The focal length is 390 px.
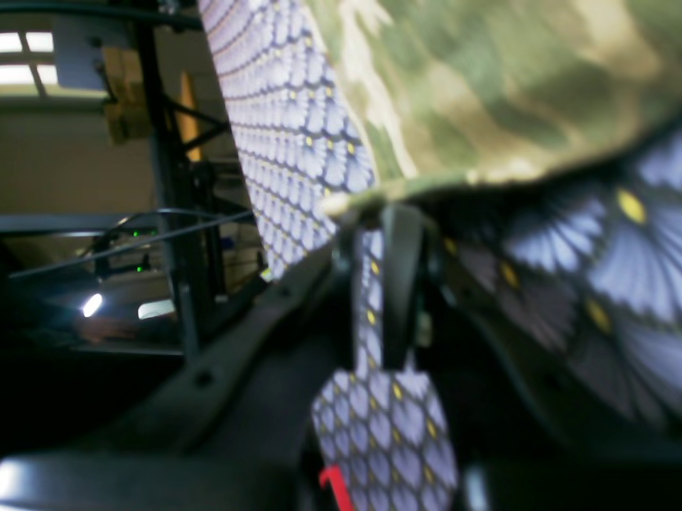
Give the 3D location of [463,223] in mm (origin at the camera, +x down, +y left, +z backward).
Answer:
(-11, -41, -125)

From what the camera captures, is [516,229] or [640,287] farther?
[516,229]

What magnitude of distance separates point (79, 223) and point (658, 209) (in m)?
0.755

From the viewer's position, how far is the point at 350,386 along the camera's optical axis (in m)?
0.236

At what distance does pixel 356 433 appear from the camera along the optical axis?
0.785 feet

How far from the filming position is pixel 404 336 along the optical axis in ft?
0.297

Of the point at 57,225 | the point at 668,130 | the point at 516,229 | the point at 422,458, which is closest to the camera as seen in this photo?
the point at 668,130

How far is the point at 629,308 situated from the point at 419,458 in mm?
128

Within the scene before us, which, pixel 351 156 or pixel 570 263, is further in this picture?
pixel 351 156

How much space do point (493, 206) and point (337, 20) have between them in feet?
0.407

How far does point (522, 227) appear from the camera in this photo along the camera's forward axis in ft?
0.341

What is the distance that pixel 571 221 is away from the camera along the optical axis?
90 mm

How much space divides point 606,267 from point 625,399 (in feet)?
0.101

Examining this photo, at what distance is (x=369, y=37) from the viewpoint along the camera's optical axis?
0.157 m

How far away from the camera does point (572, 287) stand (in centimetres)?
9.2

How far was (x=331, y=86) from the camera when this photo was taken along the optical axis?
0.665ft

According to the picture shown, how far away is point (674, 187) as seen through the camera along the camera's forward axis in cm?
6.9

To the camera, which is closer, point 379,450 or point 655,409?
point 655,409

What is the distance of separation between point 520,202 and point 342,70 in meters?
0.115

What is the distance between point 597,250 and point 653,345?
2.3 cm

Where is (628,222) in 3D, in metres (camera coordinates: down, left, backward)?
(-0.007, -0.062, -0.078)

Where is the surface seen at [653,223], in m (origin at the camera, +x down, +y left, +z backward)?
(-0.007, -0.064, -0.073)

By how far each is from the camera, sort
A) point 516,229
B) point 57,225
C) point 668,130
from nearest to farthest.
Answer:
point 668,130 → point 516,229 → point 57,225
